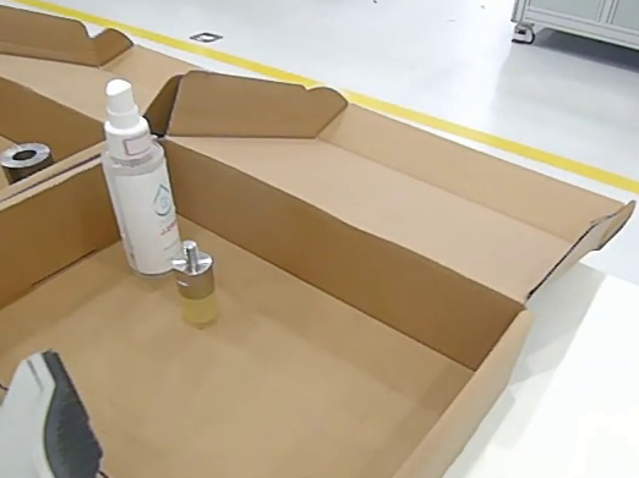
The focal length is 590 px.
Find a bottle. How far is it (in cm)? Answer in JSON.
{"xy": [135, 193], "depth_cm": 39.7}
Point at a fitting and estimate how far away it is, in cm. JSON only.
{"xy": [195, 289], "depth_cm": 39.8}
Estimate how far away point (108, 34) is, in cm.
75.0
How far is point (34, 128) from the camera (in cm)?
54.1
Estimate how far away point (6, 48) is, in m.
0.646
